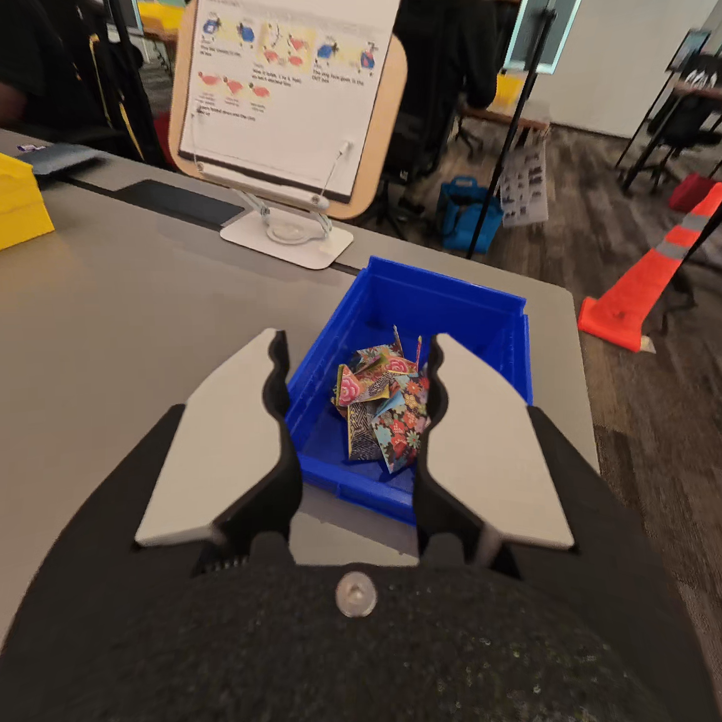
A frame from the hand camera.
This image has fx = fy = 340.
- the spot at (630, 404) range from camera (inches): 56.3
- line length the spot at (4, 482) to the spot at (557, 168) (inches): 191.8
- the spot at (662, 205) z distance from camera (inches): 131.2
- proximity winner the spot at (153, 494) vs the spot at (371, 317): spot at (153, 494)
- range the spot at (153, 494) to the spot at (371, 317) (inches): 18.2
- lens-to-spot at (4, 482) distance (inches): 11.9
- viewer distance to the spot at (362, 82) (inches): 18.1
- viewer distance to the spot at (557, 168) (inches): 149.2
